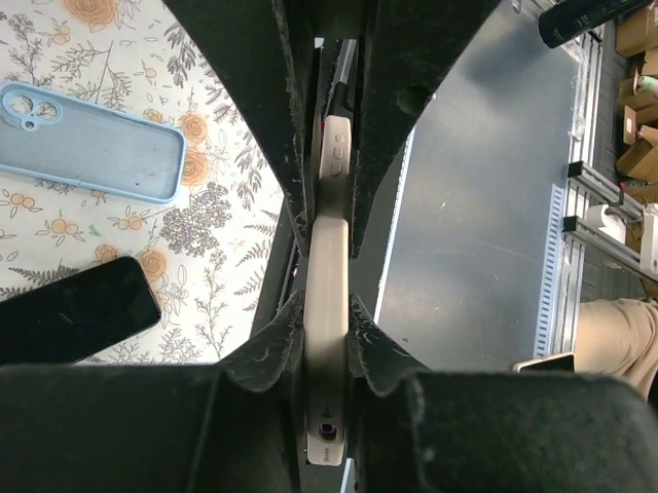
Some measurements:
Operator: Which one is deeper in the image, pixel [615, 118] or the bare black phone at [72, 318]?
Robot: pixel [615, 118]
Operator: Which one is deeper in the image, the empty light-blue case at [93, 143] or pixel [445, 289]?
Robot: pixel [445, 289]
Operator: Which one is deeper in the image, pixel [631, 146] or pixel [149, 187]?
Robot: pixel [631, 146]
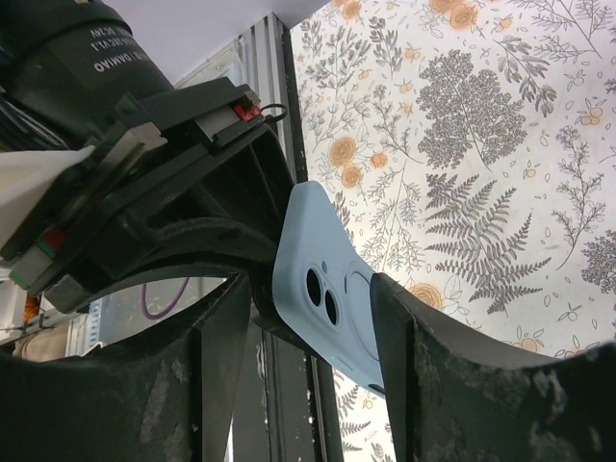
Operator: Which one is deeper in the image, pixel [290, 351] or the phone case at [321, 294]?
Robot: pixel [290, 351]
Operator: Which one is deeper in the image, pixel [399, 325] or pixel [600, 40]?
Robot: pixel [600, 40]
Operator: Which one is deeper in the image, pixel [35, 354] or pixel [183, 144]?
Robot: pixel [35, 354]
